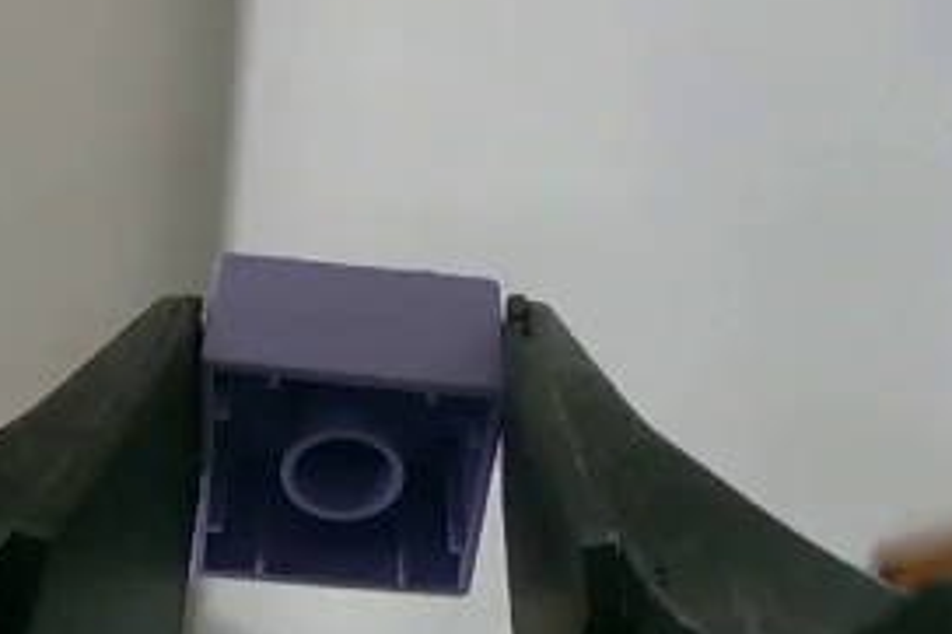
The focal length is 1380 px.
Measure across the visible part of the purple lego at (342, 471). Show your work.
Physical size ≈ 3.6 cm
Edge pixels: (332, 584), (362, 267)
Size in pixels = √((362 - 332)² + (584 - 267)²) = 318 px
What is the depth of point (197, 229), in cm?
89.7
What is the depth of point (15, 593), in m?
0.078
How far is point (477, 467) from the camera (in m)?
0.141
